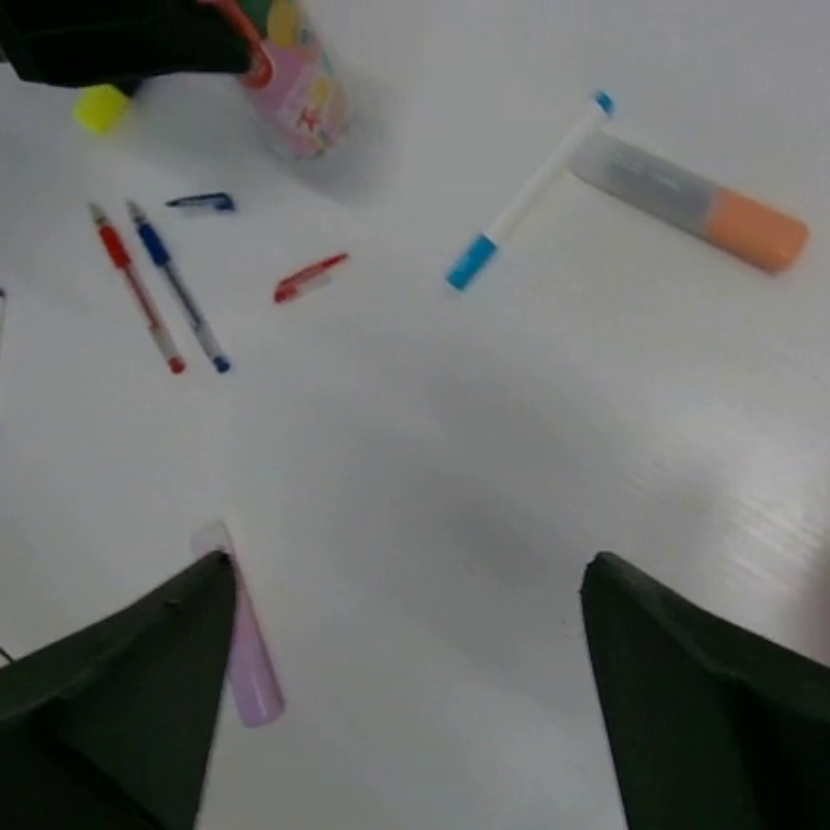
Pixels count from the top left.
Input: From the camera's spot, on which side of the red pen at (110, 236) should I tell someone to look for the orange-grey marker at (746, 227), left or right?
Output: right
Input: Would a block dropped immediately to the image-right of the orange-grey marker at (746, 227) crowd the space between the orange-grey marker at (746, 227) and the blue pen at (148, 231)?
Output: no
Input: Which way, left or right, should a helper shove the red pen at (110, 236), as seen by the camera, so the gap between it and the gripper grows?
Output: left
